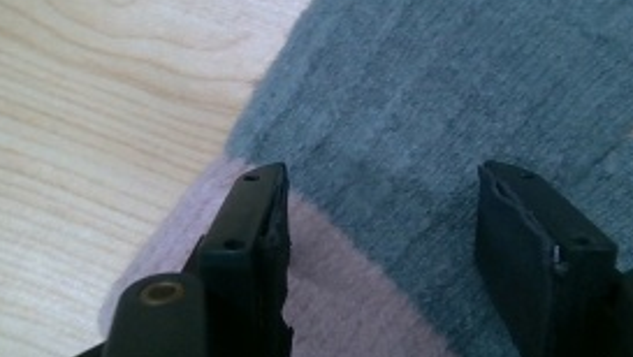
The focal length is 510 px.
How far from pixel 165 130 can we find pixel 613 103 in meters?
0.113

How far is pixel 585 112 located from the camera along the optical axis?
112 millimetres

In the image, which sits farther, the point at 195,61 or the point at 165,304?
the point at 195,61

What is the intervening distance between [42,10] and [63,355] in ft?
0.325

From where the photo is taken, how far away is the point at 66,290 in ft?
0.464

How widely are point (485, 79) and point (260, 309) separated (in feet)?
0.254

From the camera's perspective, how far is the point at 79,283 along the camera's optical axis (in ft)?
0.462

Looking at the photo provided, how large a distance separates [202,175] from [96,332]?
5.2 cm

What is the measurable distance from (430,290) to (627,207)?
1.88 inches

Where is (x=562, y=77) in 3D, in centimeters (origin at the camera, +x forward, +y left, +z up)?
(11.4, -5.7, 2.4)

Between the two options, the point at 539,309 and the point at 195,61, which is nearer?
the point at 539,309

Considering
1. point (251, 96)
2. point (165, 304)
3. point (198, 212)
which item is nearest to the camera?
point (165, 304)

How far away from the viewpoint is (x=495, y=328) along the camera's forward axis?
105 millimetres

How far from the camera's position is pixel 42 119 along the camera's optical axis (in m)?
0.148

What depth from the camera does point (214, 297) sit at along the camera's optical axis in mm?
69

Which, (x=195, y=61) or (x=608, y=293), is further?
(x=195, y=61)

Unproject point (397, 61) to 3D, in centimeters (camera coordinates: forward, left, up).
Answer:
(12.1, -2.0, 2.9)

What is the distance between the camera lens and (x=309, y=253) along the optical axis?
0.108m

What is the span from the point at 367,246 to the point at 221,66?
64mm

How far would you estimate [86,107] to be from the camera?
0.145 metres

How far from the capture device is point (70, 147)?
14.5 cm

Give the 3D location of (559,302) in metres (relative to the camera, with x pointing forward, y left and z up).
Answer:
(0.067, -0.033, -0.017)

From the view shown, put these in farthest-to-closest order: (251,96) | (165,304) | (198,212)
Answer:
(251,96)
(198,212)
(165,304)
